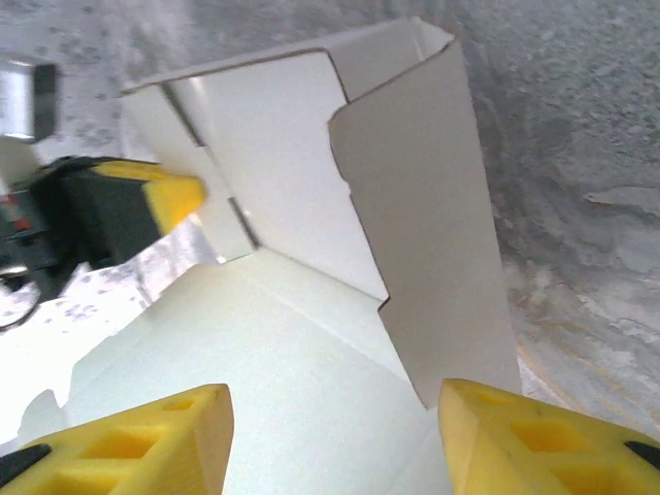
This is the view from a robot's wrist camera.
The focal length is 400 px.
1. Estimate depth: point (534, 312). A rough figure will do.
roughly 0.16 m
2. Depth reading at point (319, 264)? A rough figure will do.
roughly 0.24 m
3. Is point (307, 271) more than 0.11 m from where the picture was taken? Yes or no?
yes
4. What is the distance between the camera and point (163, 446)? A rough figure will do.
roughly 0.06 m
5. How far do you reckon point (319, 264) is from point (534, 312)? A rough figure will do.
roughly 0.12 m
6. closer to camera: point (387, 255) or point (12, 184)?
point (387, 255)
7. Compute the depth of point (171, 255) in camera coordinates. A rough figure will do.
roughly 0.53 m
